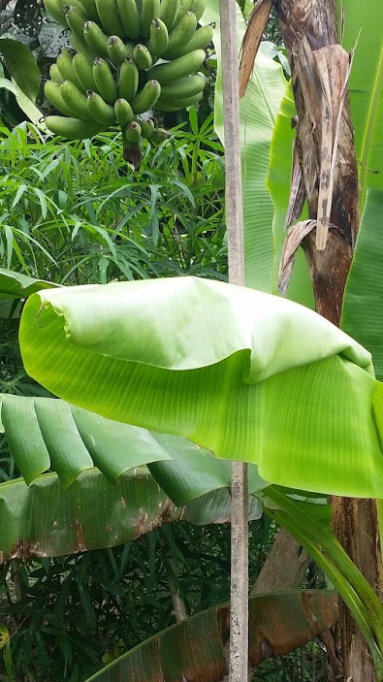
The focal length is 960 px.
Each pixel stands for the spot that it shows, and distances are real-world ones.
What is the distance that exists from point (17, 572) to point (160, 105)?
4.44ft

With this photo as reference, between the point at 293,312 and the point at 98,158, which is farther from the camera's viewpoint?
the point at 98,158

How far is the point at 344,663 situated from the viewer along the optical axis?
2.25 metres

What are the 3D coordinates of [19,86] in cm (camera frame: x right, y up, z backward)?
(-75, 110, -435)

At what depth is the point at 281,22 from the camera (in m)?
2.18

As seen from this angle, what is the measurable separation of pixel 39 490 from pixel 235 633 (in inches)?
39.6

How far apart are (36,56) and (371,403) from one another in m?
3.63

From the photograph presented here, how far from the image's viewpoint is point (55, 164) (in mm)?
2878

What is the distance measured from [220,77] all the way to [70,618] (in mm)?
1598

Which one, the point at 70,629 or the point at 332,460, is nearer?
the point at 332,460

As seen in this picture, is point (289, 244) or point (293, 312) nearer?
point (293, 312)

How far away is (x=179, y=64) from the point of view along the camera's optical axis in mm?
2305

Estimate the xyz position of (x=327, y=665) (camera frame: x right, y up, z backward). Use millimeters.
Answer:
(357, -851, -2458)

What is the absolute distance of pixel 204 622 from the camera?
2.45 m

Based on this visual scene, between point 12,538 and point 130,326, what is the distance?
1220 millimetres

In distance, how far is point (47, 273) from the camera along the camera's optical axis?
9.47ft

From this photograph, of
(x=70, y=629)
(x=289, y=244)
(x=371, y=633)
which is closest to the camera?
(x=289, y=244)

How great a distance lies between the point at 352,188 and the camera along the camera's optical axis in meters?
2.26

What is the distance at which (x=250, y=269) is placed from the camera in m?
2.62

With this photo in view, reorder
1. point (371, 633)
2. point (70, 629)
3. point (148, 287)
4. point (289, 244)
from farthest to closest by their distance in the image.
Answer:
point (70, 629) > point (371, 633) > point (289, 244) > point (148, 287)

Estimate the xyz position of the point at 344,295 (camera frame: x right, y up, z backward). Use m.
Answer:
(0.34, 0.10, -2.15)

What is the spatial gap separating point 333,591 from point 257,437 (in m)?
1.15

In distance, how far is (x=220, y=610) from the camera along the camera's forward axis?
95.8 inches
